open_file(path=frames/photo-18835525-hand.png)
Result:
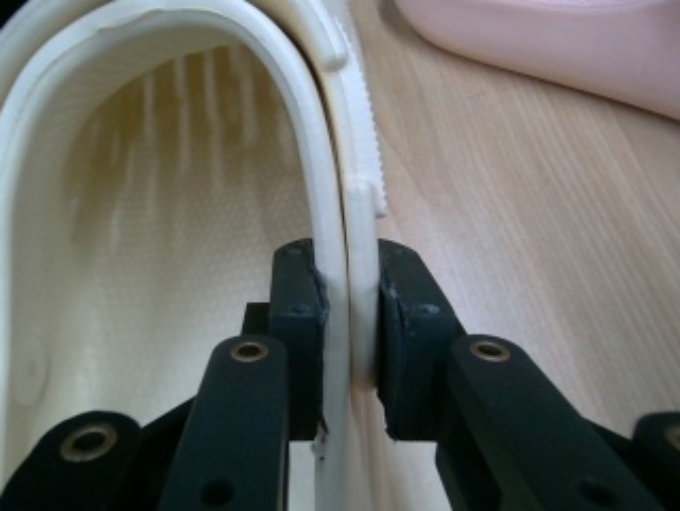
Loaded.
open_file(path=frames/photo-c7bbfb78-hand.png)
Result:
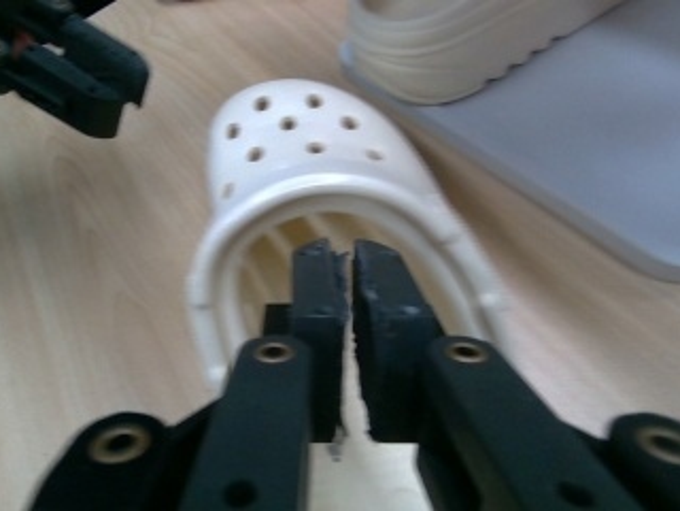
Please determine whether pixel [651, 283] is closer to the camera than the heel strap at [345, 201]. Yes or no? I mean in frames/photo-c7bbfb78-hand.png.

no

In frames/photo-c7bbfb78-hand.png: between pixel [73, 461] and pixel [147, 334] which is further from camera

pixel [147, 334]

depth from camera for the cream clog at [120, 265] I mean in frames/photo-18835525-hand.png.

6.6in

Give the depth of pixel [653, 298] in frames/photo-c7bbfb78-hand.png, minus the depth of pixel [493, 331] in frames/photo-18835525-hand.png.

1.8in

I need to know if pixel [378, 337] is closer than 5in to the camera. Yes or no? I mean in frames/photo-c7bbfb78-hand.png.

yes

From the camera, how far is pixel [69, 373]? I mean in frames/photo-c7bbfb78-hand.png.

9.1in

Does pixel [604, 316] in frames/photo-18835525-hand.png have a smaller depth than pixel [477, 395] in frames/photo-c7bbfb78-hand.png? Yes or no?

no

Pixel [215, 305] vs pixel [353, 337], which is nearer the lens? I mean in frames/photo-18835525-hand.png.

pixel [353, 337]

